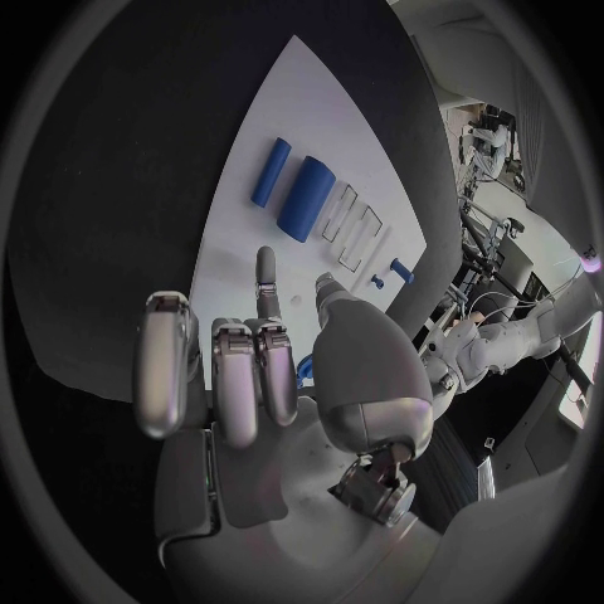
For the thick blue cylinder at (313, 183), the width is 3.0 centimetres.
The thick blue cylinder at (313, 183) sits 13.2 centimetres from the camera.
